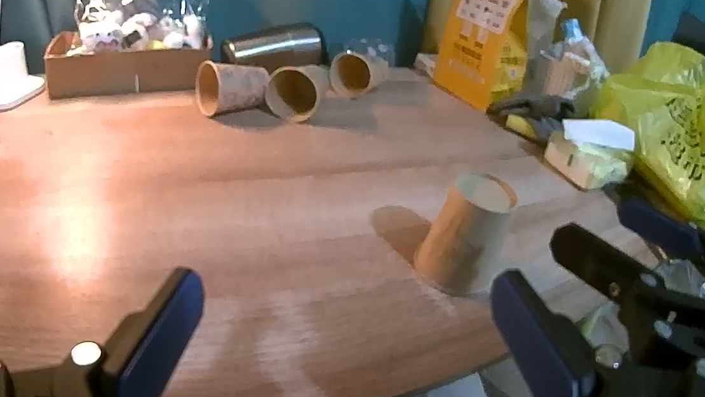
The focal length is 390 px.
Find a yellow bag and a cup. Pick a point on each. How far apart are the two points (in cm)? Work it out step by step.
Yellow bag: at (666, 103), depth ≈ 45.8 cm
Cup: at (457, 256), depth ≈ 28.4 cm
Difference in the image plane ≈ 45.6 cm
Depth difference = 45.8 − 28.4 = 17.4 cm
Straight-line distance = √(difference in the image plane² + depth difference²) = √(45.6² + 17.4²) = 48.8 cm
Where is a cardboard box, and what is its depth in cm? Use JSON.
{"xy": [124, 72], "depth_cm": 47.8}
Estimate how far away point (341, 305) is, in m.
0.275
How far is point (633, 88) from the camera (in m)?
0.488
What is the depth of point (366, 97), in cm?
61.2
